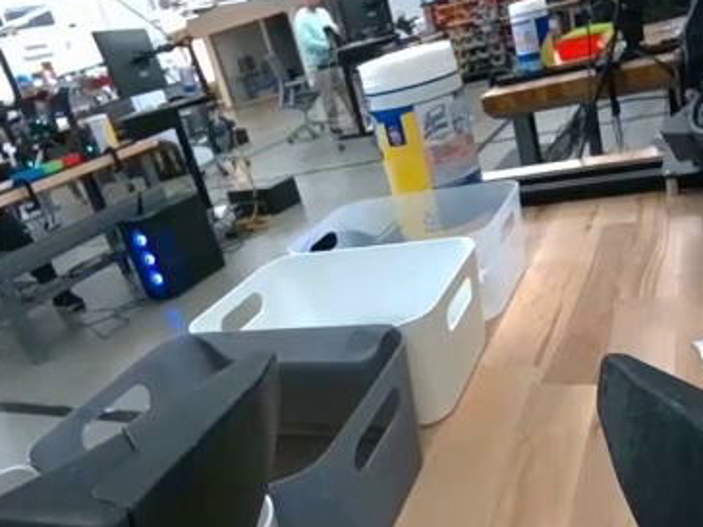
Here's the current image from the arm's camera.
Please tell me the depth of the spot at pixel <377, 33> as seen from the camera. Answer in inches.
210.1

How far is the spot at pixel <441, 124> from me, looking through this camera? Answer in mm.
673

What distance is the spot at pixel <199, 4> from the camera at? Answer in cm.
554.5

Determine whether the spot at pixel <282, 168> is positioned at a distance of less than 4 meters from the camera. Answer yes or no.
no

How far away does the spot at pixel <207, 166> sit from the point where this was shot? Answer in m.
5.469

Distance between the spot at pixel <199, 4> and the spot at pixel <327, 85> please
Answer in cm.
128.0

